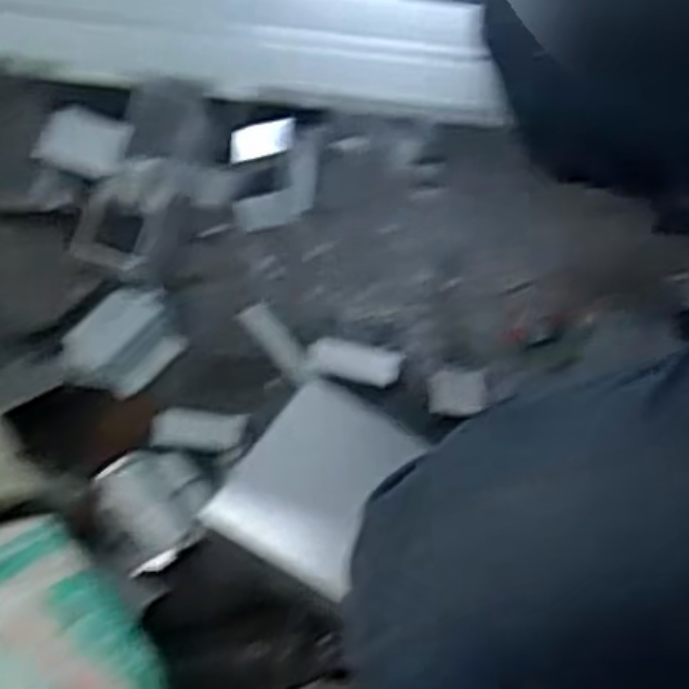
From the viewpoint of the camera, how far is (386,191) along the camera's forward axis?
0.93 metres

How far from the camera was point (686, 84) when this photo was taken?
0.59m

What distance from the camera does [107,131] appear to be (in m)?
0.91

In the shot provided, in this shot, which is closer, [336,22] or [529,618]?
[529,618]

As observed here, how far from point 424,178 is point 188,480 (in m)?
0.34

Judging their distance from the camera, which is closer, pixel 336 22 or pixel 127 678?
pixel 127 678

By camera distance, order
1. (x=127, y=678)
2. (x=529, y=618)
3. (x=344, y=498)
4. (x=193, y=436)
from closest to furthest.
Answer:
1. (x=529, y=618)
2. (x=127, y=678)
3. (x=344, y=498)
4. (x=193, y=436)

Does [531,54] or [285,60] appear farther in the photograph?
[285,60]

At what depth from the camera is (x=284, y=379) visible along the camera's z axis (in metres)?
0.88

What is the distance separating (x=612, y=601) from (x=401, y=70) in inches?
21.46

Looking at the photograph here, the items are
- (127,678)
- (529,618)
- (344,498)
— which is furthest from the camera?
(344,498)

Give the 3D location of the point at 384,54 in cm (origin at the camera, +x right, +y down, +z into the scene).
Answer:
(3.4, -23.5, 84.0)

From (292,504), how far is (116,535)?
0.579ft

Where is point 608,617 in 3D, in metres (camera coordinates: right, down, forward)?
(0.108, 0.112, 0.406)

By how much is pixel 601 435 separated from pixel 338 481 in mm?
370

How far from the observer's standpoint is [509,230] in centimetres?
90.2

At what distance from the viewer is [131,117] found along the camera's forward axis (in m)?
0.91

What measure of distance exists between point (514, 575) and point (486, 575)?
0.01m

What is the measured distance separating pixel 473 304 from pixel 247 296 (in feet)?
0.65

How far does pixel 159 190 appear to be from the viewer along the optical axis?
0.91 meters

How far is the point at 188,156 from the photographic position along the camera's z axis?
0.92 meters

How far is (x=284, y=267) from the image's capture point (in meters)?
0.91

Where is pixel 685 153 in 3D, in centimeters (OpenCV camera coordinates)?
(20.6, -11.6, 60.3)
